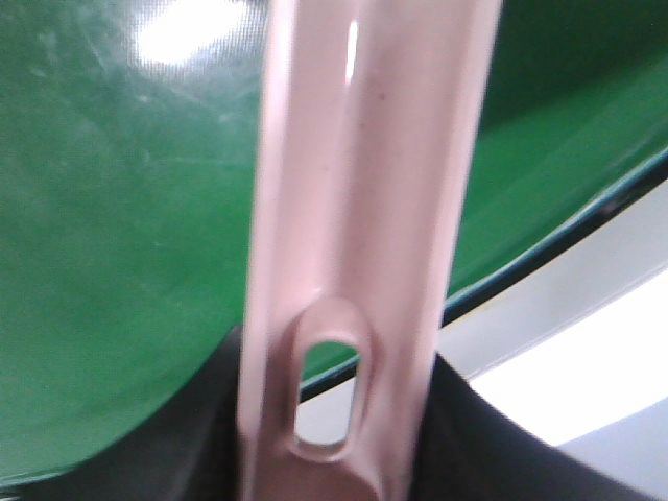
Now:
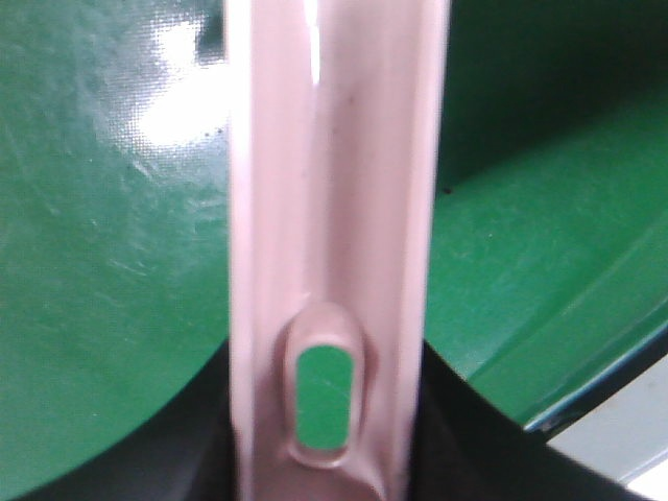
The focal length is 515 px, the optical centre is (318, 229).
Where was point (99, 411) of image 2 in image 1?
[70, 159]
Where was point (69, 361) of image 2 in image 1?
[31, 75]
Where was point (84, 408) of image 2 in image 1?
[51, 153]
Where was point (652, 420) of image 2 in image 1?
out of view
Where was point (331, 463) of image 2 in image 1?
moved
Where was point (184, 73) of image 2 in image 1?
out of view
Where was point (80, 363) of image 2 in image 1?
[46, 79]
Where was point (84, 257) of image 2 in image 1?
out of view
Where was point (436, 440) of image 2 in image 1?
on the gripper
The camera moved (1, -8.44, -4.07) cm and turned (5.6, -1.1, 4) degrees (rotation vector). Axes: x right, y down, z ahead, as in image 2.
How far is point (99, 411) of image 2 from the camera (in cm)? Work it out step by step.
In image 1: (70, 159)
Lens distortion: small
With the camera's turn undone = (70, 159) rotated by (-5.6, 1.1, -4) degrees = (81, 227)
Parallax in y = 227 - 411 = -184 px
Pixels from centre = 227 - 229 = -2 px
Depth = (focal length · move down - pixels from centre · move ahead) / parallax = (515 · (-8.44) - (-2) · (-4.07)) / (-184) = (-4346.6 - 8.14) / (-184) = -4354.74 / (-184) = 23.7 cm
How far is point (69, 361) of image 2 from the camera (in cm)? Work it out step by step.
In image 1: (31, 75)
Lens distortion: small
With the camera's turn undone = (31, 75) rotated by (-5.6, 1.1, -4) degrees = (42, 149)
Parallax in y = 149 - 361 = -212 px
Pixels from centre = 149 - 229 = -80 px
Depth = (focal length · move down - pixels from centre · move ahead) / parallax = (515 · (-8.44) - (-80) · (-4.07)) / (-212) = (-4346.6 - 325.6) / (-212) = -4672.2 / (-212) = 22.0 cm
